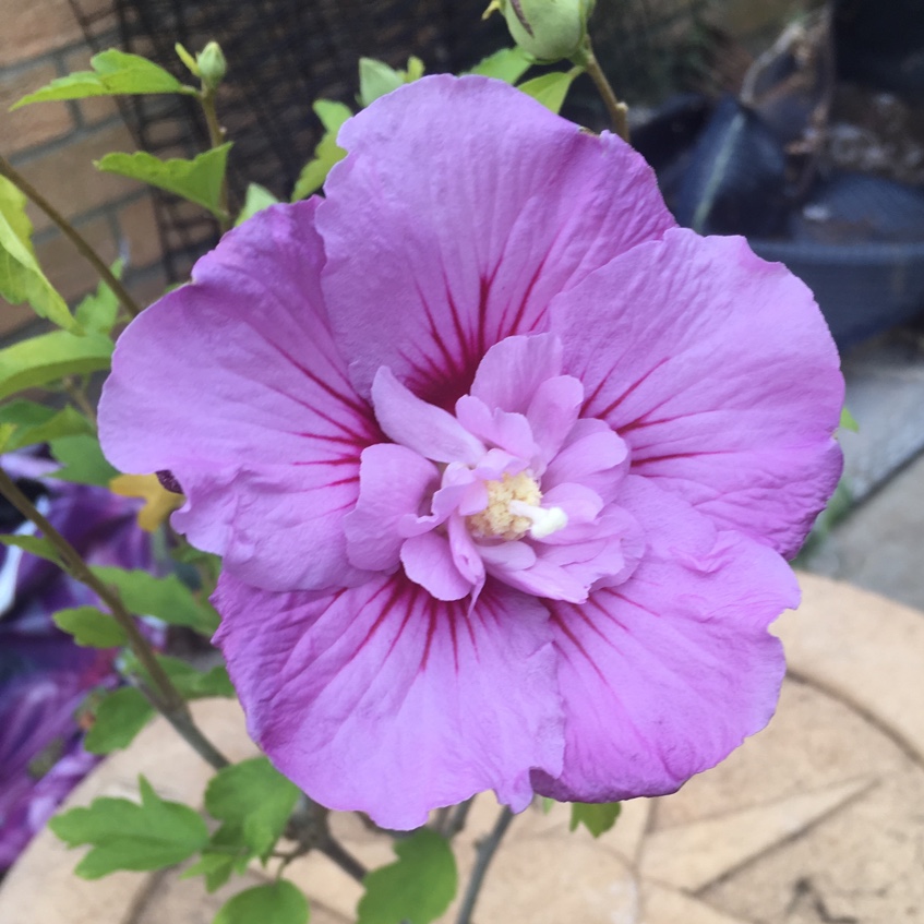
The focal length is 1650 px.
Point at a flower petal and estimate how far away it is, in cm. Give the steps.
Position in the image: (248, 403)
Edges: (226, 237), (273, 587)
Size in pixels = √((273 - 226)² + (587 - 237)²) = 353 px
Physical size ≈ 5.1 cm
Distance = focal length × physical size / size in pixels = 1650 × 5.1 / 353 = 23.8 cm
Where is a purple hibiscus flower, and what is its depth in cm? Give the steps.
Position in the image: (489, 459)
Edges: (342, 130), (643, 790)
Size in pixels = √((643 - 342)² + (790 - 130)²) = 725 px
Physical size ≈ 11.1 cm
Distance = focal length × physical size / size in pixels = 1650 × 11.1 / 725 = 25.3 cm
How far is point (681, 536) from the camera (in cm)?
25.8
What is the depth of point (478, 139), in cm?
24.3
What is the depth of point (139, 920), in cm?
46.5
